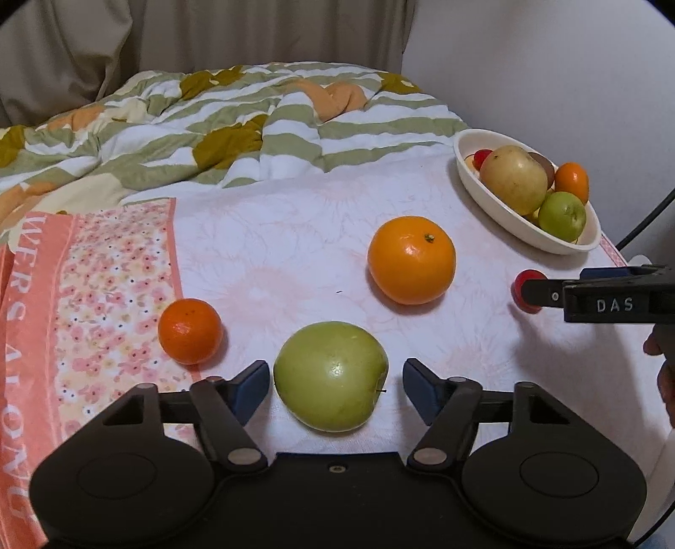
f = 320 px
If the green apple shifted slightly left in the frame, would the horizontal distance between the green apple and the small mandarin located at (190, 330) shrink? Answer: yes
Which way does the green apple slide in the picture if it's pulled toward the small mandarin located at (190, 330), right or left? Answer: left
